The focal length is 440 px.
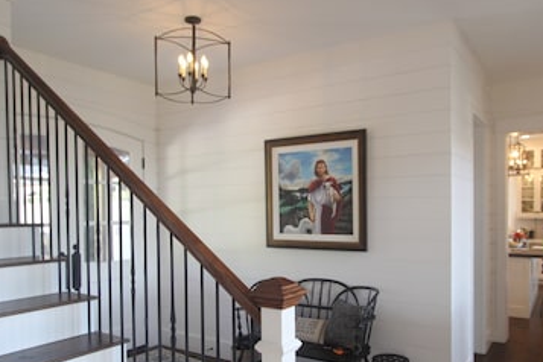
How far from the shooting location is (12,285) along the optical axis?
7.60ft

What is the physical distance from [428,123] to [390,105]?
357mm

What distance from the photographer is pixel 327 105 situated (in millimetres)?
3958

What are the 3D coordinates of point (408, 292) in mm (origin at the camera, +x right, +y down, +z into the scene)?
(1109, 909, 3469)

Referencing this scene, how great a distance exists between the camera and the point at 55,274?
2.50 meters

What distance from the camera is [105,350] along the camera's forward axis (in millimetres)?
2100

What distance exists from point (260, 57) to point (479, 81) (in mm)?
2179

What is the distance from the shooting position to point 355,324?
3335mm

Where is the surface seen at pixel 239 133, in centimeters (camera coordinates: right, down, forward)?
(-32, -47, 457)

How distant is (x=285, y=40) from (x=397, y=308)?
243 centimetres

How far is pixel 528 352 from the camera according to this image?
14.8 feet

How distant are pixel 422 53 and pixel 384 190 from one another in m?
1.10

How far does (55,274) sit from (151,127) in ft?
9.85

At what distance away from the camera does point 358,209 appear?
3712mm

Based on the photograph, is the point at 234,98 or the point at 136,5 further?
the point at 234,98

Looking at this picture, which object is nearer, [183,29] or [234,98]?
[183,29]

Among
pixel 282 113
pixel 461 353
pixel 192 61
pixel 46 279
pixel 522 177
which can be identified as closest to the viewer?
pixel 46 279

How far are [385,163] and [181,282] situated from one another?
275 cm

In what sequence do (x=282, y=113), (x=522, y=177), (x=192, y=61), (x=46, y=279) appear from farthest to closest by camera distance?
(x=522, y=177) > (x=282, y=113) > (x=192, y=61) > (x=46, y=279)

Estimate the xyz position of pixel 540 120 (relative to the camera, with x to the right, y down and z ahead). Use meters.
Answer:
(2.89, -0.63, 4.70)

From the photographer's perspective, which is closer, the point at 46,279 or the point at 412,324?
the point at 46,279

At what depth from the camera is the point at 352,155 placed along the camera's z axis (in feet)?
12.4

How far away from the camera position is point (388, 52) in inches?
144
